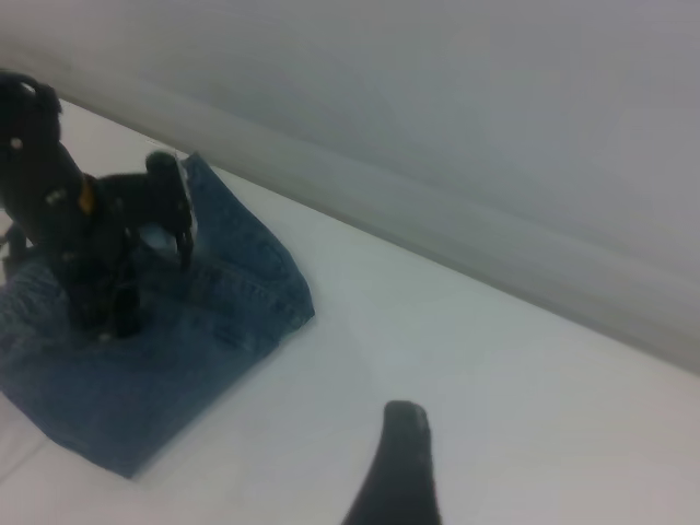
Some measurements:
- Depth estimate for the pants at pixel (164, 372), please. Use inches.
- The pants at pixel (164, 372) sits about 24.8 in away.
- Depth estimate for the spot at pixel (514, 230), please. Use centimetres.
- I'd estimate 72.3 cm.
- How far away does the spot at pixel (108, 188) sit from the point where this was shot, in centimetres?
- Somewhere near 52.1 cm.
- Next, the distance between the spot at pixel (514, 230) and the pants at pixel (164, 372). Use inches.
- About 15.4 in, straight-line.
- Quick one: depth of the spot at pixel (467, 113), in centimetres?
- Depth: 62.2 cm.
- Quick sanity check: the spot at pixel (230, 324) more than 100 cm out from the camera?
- Nope.
